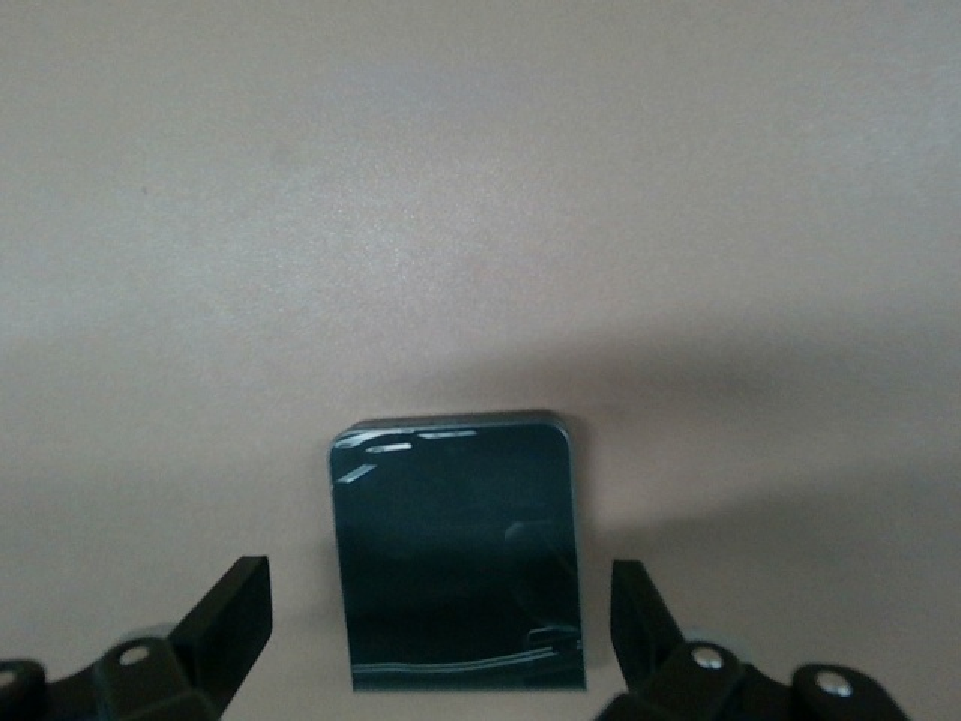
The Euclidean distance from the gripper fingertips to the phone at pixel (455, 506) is 0.8 in.
